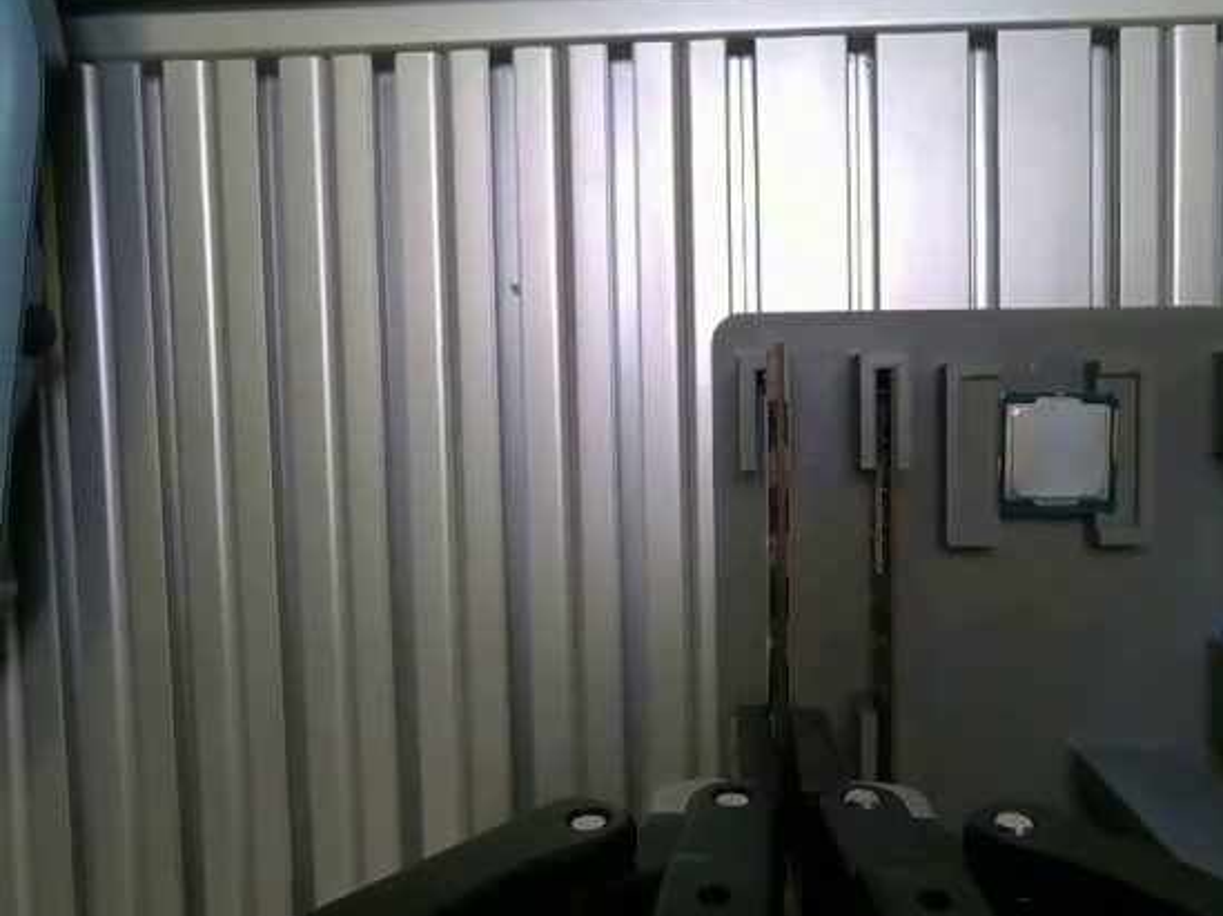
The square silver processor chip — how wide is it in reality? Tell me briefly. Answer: The square silver processor chip: about 3.4 cm.
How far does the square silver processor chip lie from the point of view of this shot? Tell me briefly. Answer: Maybe 27.0 cm.
